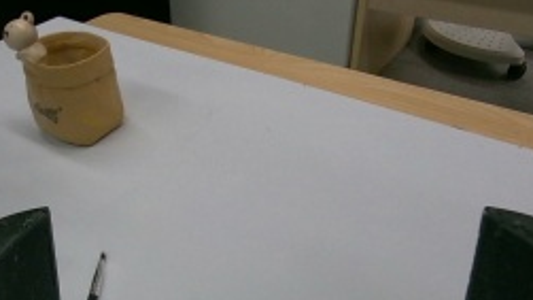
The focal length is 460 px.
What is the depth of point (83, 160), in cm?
39.4
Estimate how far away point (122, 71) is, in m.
0.522
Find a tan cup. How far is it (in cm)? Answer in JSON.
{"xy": [73, 77], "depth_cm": 36.9}
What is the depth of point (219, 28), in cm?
168.7
